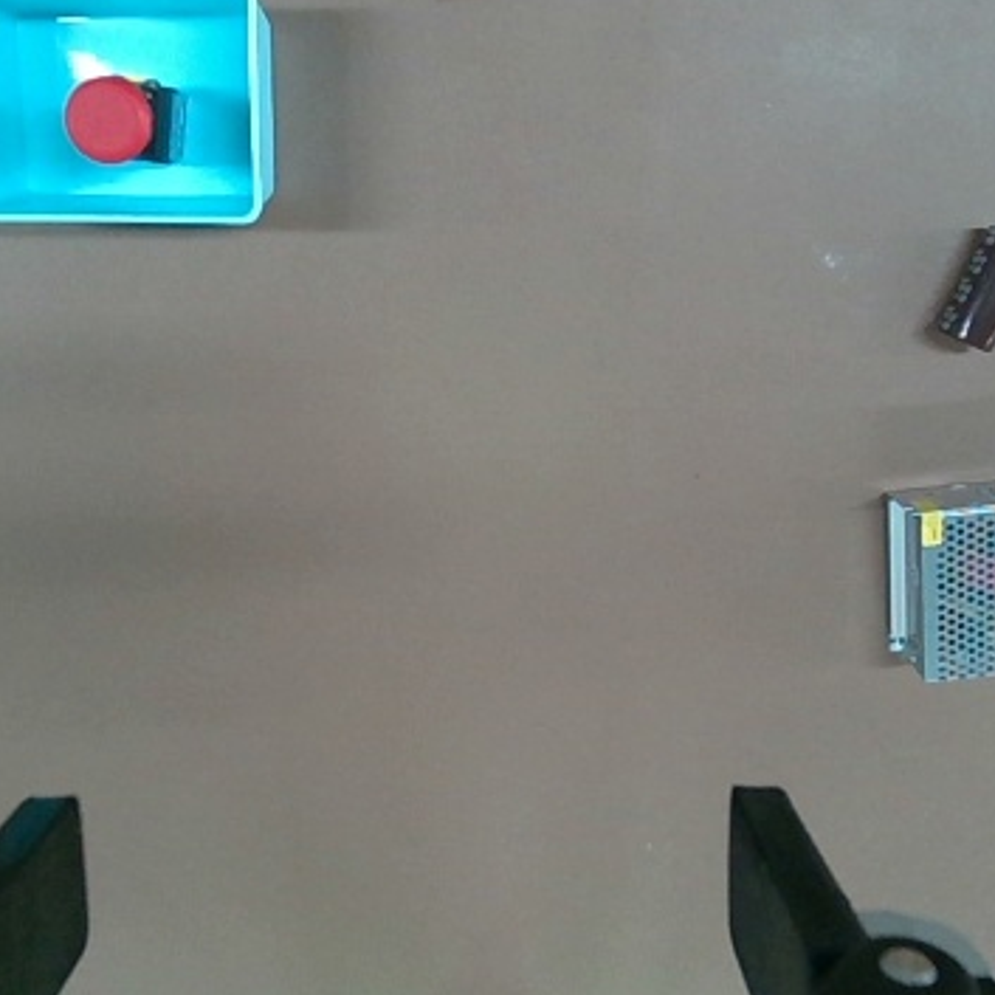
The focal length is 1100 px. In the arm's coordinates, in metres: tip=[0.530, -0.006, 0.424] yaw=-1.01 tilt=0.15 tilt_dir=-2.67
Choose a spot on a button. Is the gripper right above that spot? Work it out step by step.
Button: at (105, 116)
Where the gripper would land: (473, 332)
Error right in the image ≈ -0.158 m
Error up in the image ≈ 0.112 m
Image right, in the arm's axes = (cos(yaw), sin(yaw)) = (cos(-1.01), sin(-1.01)) = (0.532, -0.847)
Image up, in the arm's axes = (-sin(yaw), cos(yaw)) = (0.847, 0.532)
Move = error right · image right + error up · image up = -0.158 · (0.532, -0.847) + 0.112 · (0.847, 0.532) = (0.011, 0.193) m
New position = tip + move = (0.530, -0.006) + (0.011, 0.193) = (0.541, 0.187) m
Length of the move = √(0.011² + 0.193²) = 0.193 m
Lined up (within 0.02 m)? 0.193 ≥ 0.02, so no
